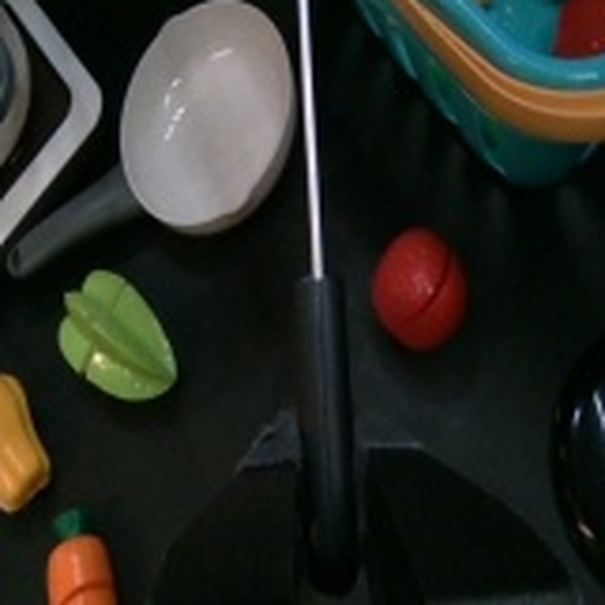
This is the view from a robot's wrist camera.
What's the distance to the green pepper @ <118, 340> from the camera position (cm)?
around 37.6 centimeters
I want to know how far the tomato @ <418, 283> is from the green pepper @ <118, 340>. Give it in cm.
around 19.0 centimeters
Distance of the tomato @ <418, 283> from the lens (cm)?
around 32.2 centimeters
